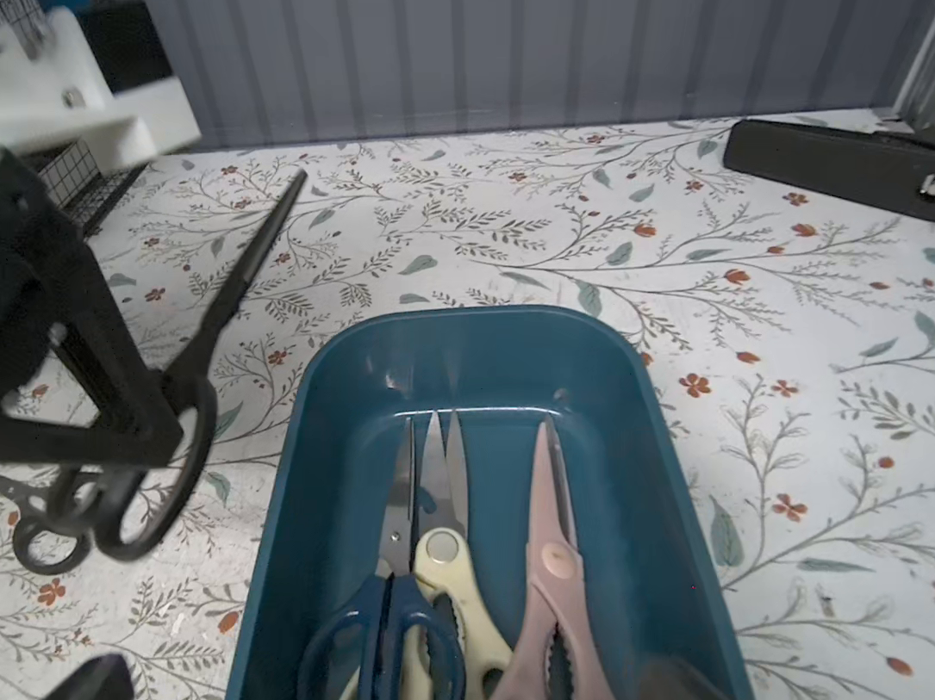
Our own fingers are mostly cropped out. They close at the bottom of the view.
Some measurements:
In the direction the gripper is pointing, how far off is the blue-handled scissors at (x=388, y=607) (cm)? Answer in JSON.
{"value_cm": 12.3}
